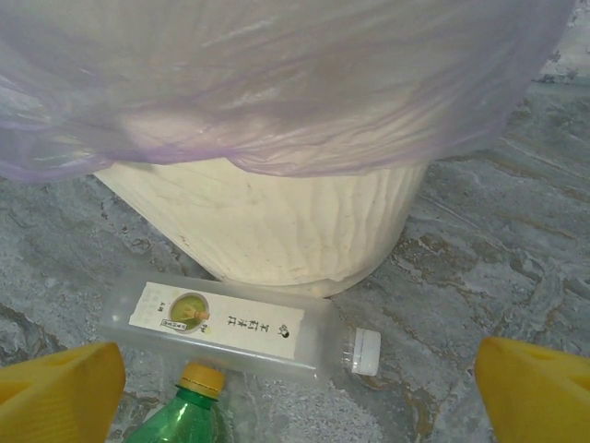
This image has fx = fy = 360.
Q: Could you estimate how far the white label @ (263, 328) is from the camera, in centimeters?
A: 24.2 cm
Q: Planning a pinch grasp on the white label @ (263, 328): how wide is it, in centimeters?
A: 3.2 cm
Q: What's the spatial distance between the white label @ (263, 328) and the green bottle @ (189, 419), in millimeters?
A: 76 mm
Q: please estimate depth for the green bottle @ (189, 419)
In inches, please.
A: 9.3 in
